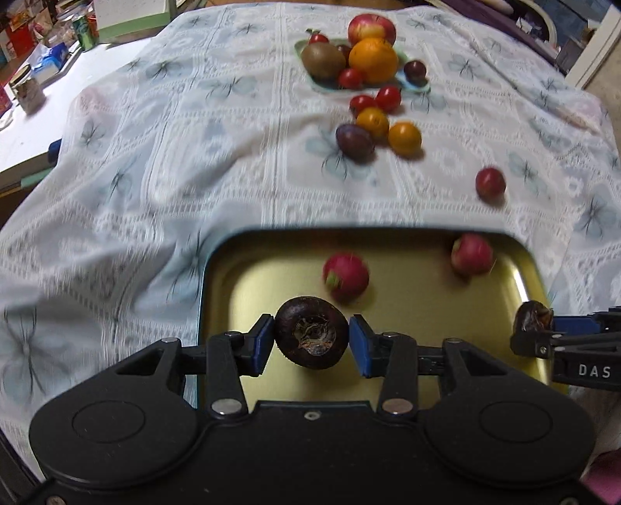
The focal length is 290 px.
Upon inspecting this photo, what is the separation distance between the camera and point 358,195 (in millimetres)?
275

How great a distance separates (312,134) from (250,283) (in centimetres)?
17.0

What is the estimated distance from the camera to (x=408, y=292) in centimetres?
24.0

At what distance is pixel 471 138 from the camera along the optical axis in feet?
1.063

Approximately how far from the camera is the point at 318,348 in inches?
5.47

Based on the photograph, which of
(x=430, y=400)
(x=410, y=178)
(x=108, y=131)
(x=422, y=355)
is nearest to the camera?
(x=422, y=355)

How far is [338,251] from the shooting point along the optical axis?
244 mm

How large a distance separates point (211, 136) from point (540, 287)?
0.375 metres

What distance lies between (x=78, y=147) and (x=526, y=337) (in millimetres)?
593

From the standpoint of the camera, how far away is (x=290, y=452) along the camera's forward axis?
1.85 inches

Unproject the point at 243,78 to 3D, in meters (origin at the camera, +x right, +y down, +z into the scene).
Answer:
(-0.092, -0.234, 0.327)

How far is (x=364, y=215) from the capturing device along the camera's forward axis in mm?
266

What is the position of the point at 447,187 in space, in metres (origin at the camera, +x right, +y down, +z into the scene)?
(0.147, -0.072, 0.287)

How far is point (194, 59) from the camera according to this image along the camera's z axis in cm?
35.7

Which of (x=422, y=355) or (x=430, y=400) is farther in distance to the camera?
(x=430, y=400)

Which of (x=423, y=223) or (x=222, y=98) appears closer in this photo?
(x=423, y=223)

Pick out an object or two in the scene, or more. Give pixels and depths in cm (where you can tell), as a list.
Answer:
- loaded green plate [316, 84]: 33.6 cm
- gold tray [520, 272]: 25.3 cm
- dark round fruit [311, 337]: 14.1 cm
- lace cloth [155, 155]

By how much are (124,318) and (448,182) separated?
345 mm
